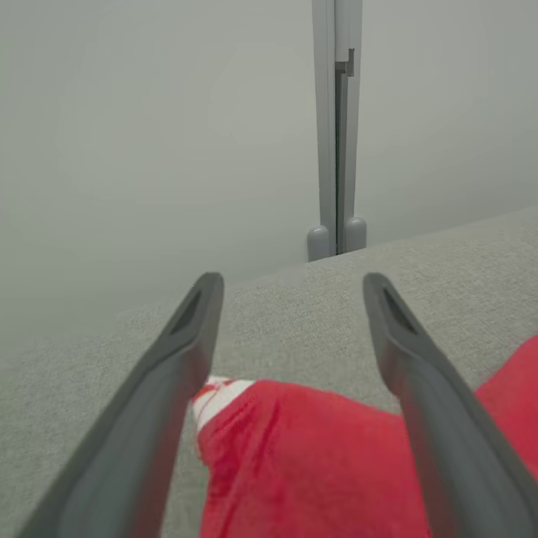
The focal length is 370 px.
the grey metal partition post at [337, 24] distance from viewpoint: 46.1 cm
